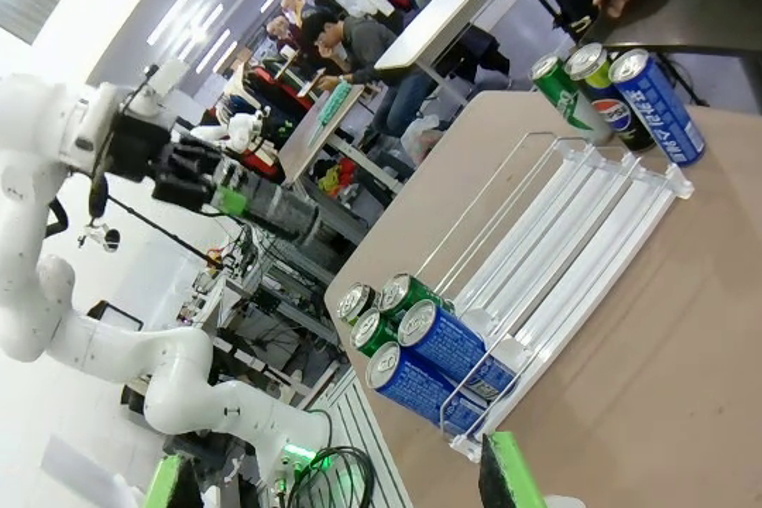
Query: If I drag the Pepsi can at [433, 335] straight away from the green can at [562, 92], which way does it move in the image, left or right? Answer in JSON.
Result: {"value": "left"}
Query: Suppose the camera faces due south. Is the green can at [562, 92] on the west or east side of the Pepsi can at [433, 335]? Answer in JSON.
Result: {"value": "west"}
